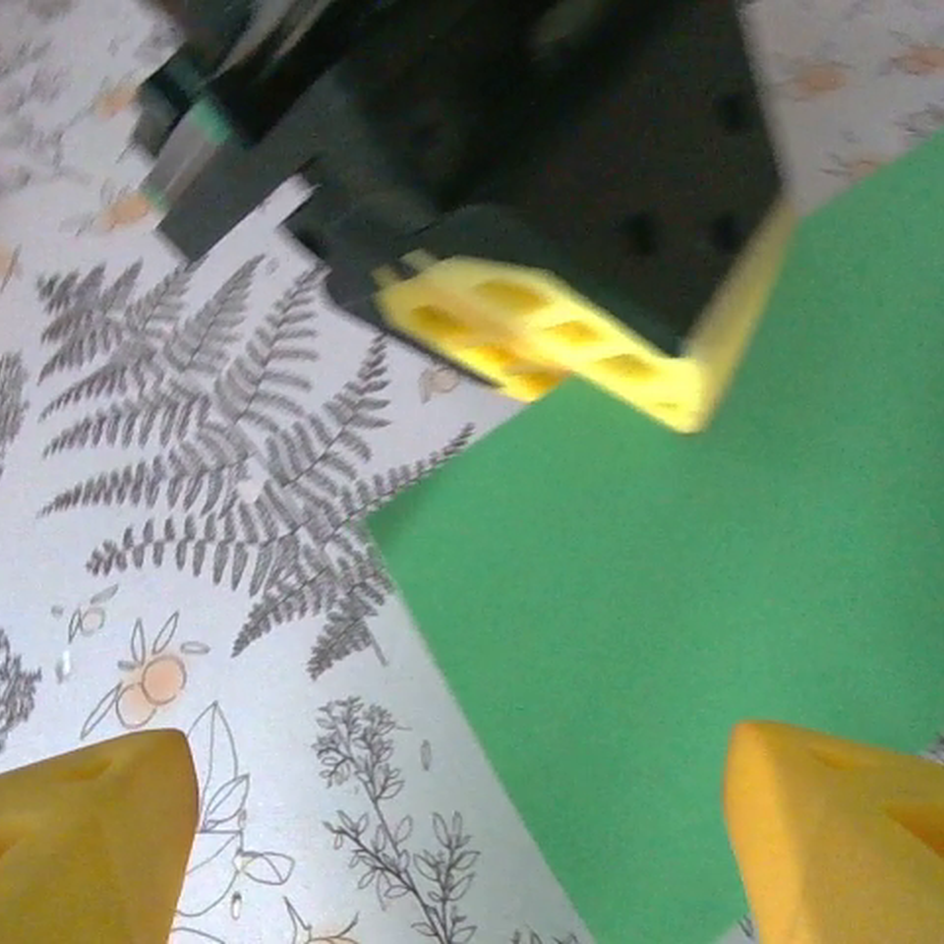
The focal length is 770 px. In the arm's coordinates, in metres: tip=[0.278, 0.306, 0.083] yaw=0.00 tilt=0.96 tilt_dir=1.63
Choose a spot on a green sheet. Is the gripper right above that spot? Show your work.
Green sheet: at (799, 571)
Going straight down, the gripper lands at: (485, 822)
Offset right in the picture ≈ 0.062 m
Offset up in the picture ≈ 0.039 m
Picture right, in the arm's axes = (cos(yaw), sin(yaw)) = (cos(0.00), sin(0.00)) = (1.000, 0.000)
Picture up, in the arm's axes = (-sin(yaw), cos(yaw)) = (0.000, 1.000)
Move = offset right × picture right + offset up × picture up = 0.062 × (1.000, 0.000) + 0.039 × (0.000, 1.000) = (0.062, 0.039) m
Target = tip + move = (0.278, 0.306) + (0.062, 0.039) = (0.340, 0.345) m
Distance to move = √(0.062² + 0.039²) = 0.073 m
Lined up (within 0.02 m)? 0.073 ≥ 0.02, so no
